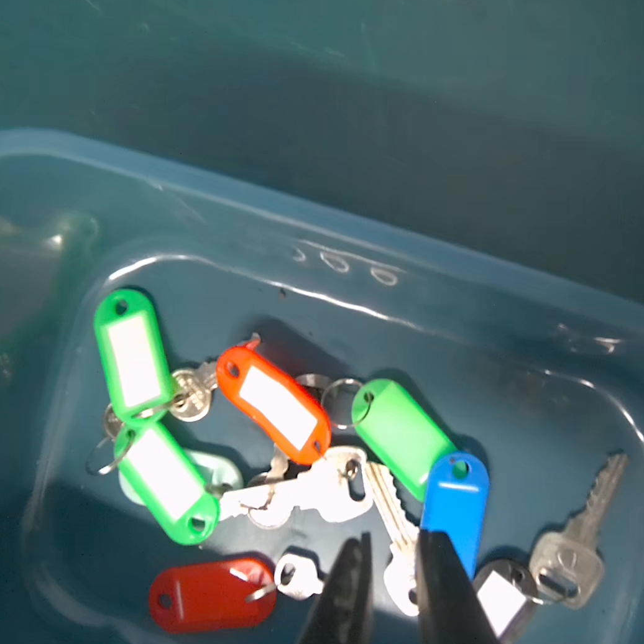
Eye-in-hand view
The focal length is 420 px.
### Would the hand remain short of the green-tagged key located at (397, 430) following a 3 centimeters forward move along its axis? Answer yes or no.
Yes

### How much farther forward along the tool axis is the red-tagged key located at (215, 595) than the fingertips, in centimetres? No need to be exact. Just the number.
3

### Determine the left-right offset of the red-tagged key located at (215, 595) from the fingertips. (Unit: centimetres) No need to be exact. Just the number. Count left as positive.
7

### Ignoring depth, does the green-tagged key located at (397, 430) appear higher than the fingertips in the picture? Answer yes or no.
Yes

